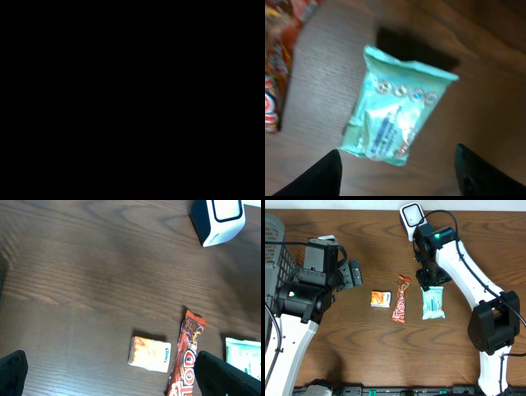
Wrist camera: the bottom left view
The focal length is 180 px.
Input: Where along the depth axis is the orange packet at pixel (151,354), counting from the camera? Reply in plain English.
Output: The distance between the camera and the orange packet at pixel (151,354) comes out to 32.8 centimeters.
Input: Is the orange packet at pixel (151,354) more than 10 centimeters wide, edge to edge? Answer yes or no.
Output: No.
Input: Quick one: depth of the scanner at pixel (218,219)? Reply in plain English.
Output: Along the camera's viewing axis, the scanner at pixel (218,219) is 37.2 centimeters out.
